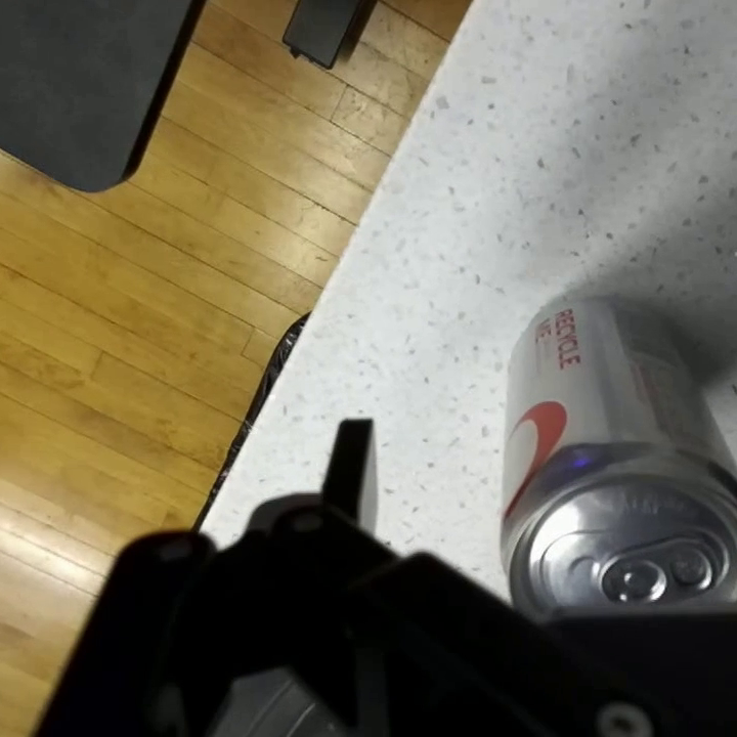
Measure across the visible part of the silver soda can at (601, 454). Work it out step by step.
True size ≈ 5.0 cm
Edges: (505, 462), (725, 445)
Size in pixels = √((725 − 505)² + (462 − 445)²) = 221 px
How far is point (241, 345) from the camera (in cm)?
125.5
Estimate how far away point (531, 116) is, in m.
0.221
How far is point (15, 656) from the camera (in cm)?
161.2
